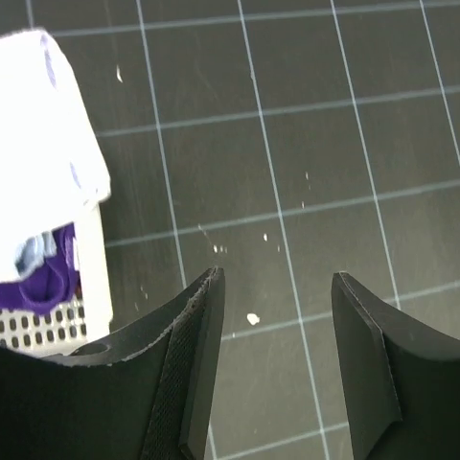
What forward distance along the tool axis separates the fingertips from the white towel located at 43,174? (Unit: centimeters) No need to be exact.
About 10 centimeters, forward only.

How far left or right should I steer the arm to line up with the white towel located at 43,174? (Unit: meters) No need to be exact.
0.15 meters to the left, more or less.

